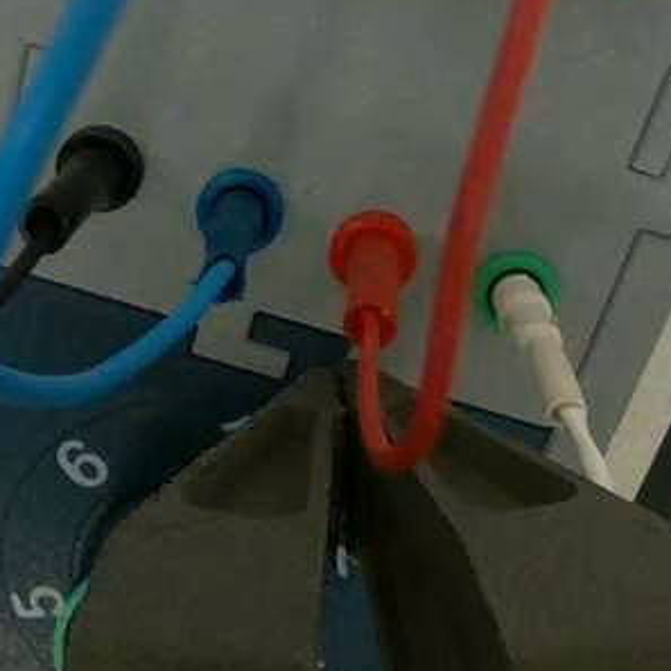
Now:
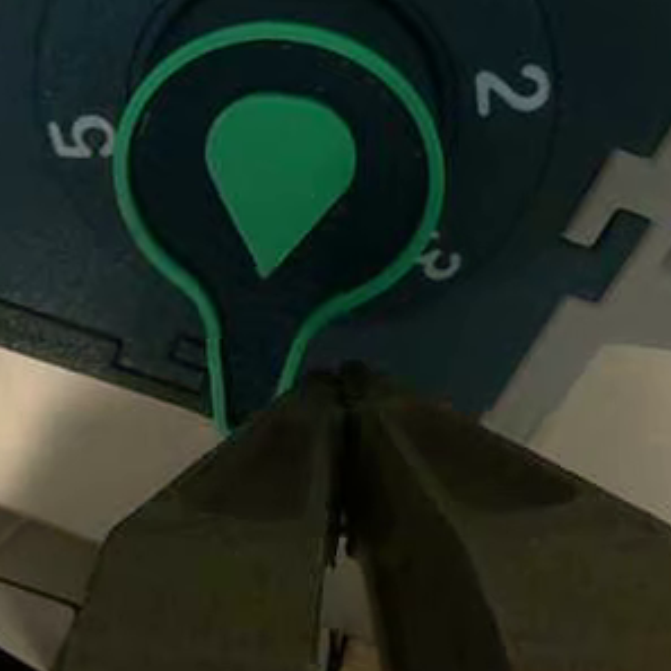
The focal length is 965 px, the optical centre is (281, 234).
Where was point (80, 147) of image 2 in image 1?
[36, 610]
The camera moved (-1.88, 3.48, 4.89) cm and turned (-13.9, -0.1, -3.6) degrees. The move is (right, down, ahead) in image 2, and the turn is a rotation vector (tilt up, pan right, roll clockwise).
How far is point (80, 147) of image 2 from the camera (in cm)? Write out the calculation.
Same point in image 1: (36, 610)
Lens distortion: small
Corrected for the turn = (36, 610) rotated by (13.9, 0.1, 3.6) degrees = (37, 344)
Disparity in y = 344 − 147 = 197 px
Pixels from centre = 344 − 234 = 110 px
Depth = (focal length × move down − pixels from centre × move ahead) ÷ disparity = (965 × 3.48 − 110 × 4.89) ÷ 197 = (3358.2 − 537.9) ÷ 197 = 2820.3 ÷ 197 = 14.3 cm
